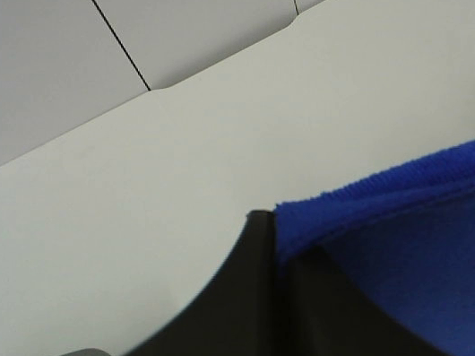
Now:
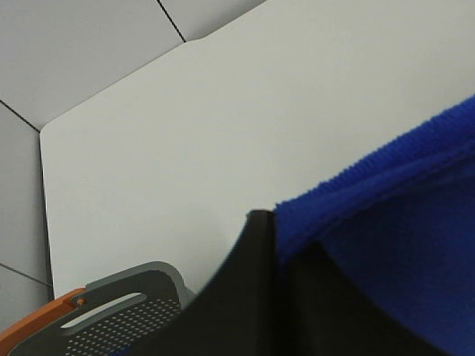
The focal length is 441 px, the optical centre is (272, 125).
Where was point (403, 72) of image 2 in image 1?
[373, 134]
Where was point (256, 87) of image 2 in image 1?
[222, 142]
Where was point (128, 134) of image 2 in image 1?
[80, 188]
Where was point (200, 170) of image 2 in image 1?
[155, 231]
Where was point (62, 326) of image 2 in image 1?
out of view
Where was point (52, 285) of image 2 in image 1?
out of view
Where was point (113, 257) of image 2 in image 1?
[50, 330]
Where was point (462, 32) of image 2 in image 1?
[430, 97]
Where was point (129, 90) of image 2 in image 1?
[86, 138]
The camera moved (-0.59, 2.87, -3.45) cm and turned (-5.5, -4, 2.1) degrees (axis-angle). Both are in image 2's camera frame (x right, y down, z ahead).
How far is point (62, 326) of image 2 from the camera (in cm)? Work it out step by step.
In image 1: out of view, so can't triangulate
Depth ≈ 52.6 cm
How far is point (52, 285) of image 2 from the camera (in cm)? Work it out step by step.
In image 1: out of view, so can't triangulate
Depth ≈ 80.5 cm
